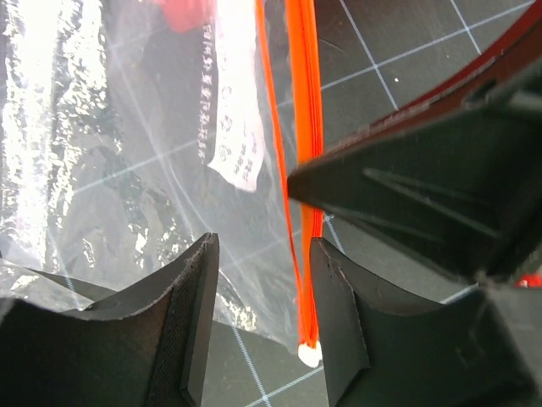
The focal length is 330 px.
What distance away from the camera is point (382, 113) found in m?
0.302

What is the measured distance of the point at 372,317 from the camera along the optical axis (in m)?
0.064

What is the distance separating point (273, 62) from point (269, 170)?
10.0cm

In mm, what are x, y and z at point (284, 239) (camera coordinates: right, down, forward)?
(10, 29, 280)

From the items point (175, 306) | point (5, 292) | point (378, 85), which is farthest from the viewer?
point (378, 85)

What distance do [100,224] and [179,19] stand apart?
0.194 metres

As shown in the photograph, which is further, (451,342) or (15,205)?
(15,205)

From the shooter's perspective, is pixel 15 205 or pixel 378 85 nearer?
pixel 15 205

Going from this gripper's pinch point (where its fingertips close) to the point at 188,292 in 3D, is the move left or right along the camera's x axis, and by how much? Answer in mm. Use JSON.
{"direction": "left", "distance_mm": 21}

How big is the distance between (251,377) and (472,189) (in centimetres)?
22.8

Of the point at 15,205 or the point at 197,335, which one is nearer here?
the point at 197,335

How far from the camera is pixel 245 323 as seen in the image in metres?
0.269

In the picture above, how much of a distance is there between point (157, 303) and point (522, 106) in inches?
3.97

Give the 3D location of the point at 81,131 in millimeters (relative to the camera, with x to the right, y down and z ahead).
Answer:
(-160, -63, 278)

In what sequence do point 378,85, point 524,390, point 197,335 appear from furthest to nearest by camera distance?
point 378,85 > point 197,335 > point 524,390

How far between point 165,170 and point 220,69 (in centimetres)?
10.2

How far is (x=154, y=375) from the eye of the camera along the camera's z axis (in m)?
0.067

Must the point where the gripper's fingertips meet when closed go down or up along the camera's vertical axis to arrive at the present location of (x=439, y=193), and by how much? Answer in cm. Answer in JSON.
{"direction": "up", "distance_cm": 2.2}

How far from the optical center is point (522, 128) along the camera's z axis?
88 millimetres

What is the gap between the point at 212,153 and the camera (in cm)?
28.5

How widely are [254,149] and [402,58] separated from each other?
166 mm

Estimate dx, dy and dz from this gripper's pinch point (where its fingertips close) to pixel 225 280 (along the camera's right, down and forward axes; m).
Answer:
(-0.034, 0.043, 0.123)

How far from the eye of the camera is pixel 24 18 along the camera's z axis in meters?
0.286

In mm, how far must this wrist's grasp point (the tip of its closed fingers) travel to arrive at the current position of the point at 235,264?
132

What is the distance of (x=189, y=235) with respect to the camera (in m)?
0.274

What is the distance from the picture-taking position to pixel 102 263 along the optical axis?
0.872ft

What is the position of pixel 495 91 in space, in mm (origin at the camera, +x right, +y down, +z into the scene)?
(57, -29, 84)
